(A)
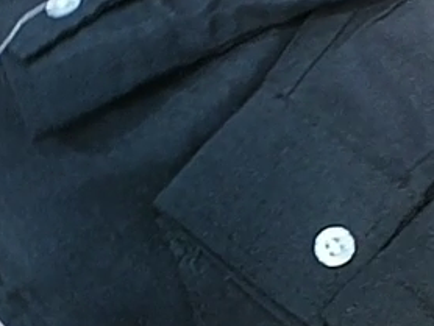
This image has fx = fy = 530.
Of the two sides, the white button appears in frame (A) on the right.
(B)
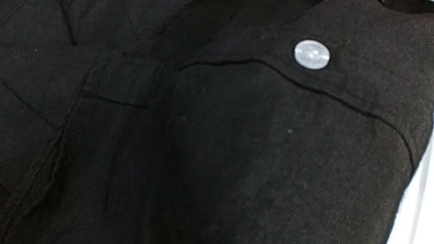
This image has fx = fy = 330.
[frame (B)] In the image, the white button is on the right.
